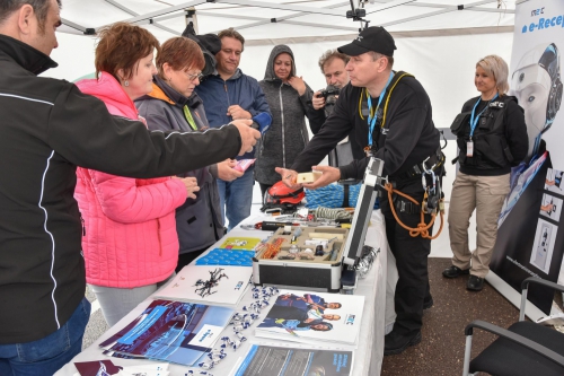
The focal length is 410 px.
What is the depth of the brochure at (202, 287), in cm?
156.0
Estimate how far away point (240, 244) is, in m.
2.06
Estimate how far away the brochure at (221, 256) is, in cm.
183.9
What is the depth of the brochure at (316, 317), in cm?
128.3
